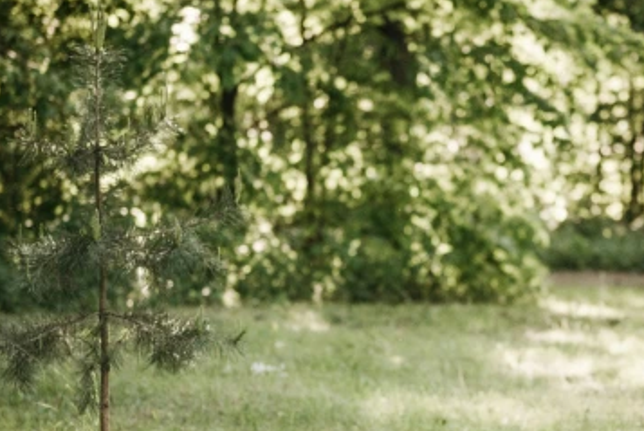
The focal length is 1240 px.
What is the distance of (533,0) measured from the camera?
11.0 metres

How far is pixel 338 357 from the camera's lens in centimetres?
859

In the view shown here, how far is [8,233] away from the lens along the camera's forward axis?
443 inches

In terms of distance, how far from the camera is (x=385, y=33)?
1172cm

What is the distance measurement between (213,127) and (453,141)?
221 cm

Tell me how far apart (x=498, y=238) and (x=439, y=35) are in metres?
1.96

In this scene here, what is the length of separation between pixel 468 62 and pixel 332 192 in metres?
1.91

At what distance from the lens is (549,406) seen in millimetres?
7209

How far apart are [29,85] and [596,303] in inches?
222

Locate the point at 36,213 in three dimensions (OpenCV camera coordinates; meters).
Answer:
(-2.51, -0.01, 11.42)

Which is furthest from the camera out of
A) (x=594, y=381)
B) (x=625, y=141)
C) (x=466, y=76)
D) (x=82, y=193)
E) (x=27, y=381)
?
(x=625, y=141)

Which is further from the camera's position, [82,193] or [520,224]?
[520,224]

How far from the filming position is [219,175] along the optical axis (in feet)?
37.7

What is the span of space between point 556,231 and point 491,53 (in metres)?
7.67

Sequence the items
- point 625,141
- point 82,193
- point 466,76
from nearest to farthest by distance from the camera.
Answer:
point 82,193
point 466,76
point 625,141

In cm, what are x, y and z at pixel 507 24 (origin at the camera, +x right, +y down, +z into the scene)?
(160, -165, 1071)

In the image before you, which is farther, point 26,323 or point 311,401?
point 311,401

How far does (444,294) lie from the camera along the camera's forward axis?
38.9 ft

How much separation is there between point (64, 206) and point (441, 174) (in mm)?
3417

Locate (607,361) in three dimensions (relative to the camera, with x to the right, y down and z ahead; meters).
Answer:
(2.01, 1.03, 8.61)

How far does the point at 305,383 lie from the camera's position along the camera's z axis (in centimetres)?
782

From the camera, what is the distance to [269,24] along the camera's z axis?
10294 millimetres

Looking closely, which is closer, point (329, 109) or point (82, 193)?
point (82, 193)
